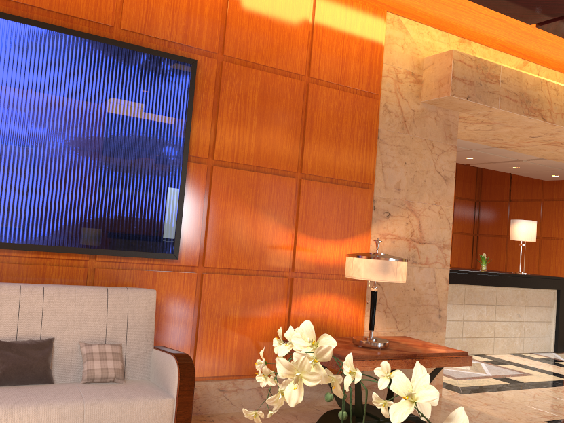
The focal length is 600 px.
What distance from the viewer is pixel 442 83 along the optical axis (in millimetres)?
5470

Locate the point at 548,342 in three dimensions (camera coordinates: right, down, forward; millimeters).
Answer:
(4022, 1973, 9306)

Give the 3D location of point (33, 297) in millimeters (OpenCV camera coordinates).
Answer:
(-1474, 511, 3532)

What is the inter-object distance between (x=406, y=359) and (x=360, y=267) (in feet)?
2.35

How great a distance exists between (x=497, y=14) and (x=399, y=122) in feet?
5.98

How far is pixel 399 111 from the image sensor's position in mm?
5526

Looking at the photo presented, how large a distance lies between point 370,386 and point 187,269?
2.07 metres

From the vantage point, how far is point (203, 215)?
4.45m

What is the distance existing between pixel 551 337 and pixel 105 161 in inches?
309

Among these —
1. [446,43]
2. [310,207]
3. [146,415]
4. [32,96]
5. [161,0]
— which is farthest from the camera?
[446,43]

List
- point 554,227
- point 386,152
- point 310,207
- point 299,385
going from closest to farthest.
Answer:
point 299,385
point 310,207
point 386,152
point 554,227

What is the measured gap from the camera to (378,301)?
5.39 metres

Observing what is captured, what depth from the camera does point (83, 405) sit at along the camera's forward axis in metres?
3.25

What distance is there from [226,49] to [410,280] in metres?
2.68

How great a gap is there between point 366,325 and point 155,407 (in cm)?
238

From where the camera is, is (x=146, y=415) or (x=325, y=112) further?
(x=325, y=112)

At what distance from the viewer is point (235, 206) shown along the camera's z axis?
456 cm

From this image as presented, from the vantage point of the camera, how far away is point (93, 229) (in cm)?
393

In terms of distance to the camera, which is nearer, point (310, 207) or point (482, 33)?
point (310, 207)

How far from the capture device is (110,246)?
13.1ft

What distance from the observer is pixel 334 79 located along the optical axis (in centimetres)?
507

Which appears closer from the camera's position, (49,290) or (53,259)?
(49,290)

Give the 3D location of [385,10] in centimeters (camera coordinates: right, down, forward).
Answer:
(94, -181, 541)
